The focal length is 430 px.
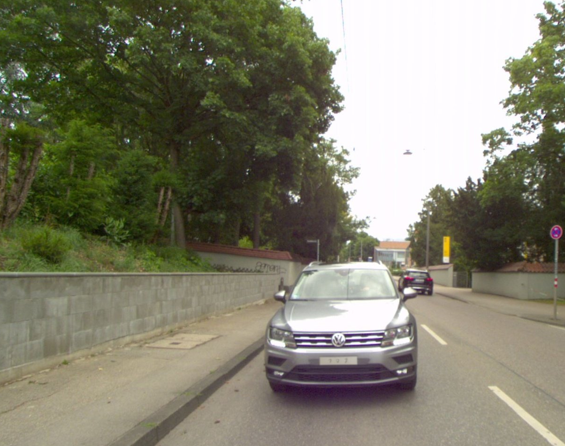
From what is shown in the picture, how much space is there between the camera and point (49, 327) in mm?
5925

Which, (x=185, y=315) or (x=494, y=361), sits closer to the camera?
(x=494, y=361)

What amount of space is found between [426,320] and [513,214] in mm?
13876

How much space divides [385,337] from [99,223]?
30.3ft

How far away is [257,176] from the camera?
20.1 meters

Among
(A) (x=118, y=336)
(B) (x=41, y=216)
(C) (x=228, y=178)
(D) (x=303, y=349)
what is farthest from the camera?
(C) (x=228, y=178)

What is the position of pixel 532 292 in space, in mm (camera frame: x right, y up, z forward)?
(13034, -3503, 19930)

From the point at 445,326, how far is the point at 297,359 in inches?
307

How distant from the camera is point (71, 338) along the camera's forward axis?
6315 mm

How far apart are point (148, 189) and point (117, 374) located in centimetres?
804

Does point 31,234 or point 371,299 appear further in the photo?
point 31,234

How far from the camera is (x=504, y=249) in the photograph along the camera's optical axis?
74.1 feet

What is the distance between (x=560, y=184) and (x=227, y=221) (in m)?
18.7

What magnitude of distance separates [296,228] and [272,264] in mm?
2659

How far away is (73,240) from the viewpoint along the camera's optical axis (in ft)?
33.8

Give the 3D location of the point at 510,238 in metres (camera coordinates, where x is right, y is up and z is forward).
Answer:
(12.40, -0.76, 21.36)

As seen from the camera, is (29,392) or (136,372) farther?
(136,372)

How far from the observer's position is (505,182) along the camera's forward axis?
21393mm

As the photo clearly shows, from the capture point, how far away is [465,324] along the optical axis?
11.4 metres

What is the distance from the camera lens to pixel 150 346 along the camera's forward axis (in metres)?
8.40

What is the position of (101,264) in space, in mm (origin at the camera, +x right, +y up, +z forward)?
(-3828, -982, 10240)

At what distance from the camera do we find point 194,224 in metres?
24.4

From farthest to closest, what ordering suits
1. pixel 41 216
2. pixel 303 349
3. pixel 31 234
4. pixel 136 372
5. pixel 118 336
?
1. pixel 41 216
2. pixel 31 234
3. pixel 118 336
4. pixel 136 372
5. pixel 303 349
